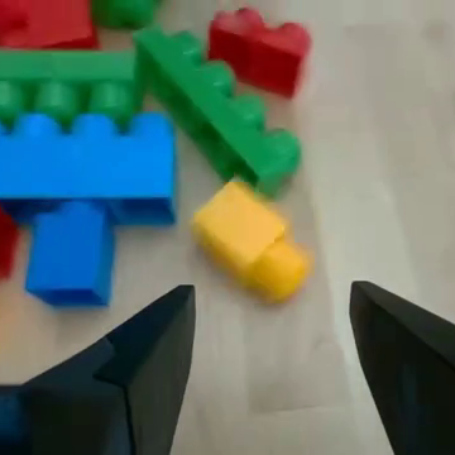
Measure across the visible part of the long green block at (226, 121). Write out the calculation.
True size ≈ 12.7 cm
Opposite edges: (143, 30), (283, 184)
Size in the image = sqrt((283 - 143)^2 + (184 - 30)^2) = 208 px
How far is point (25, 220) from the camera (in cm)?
22.2
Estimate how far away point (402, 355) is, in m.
0.080
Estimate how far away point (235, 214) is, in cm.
20.3
